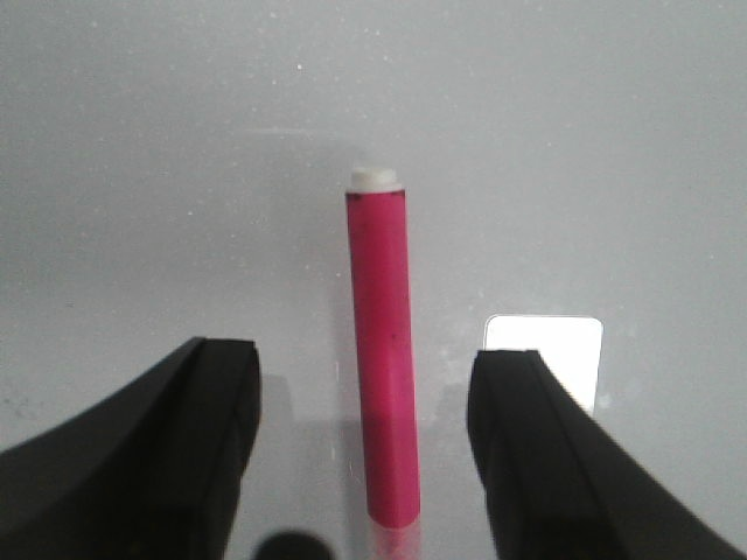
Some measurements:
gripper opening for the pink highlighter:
1.4 centimeters
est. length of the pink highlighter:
9.8 centimeters
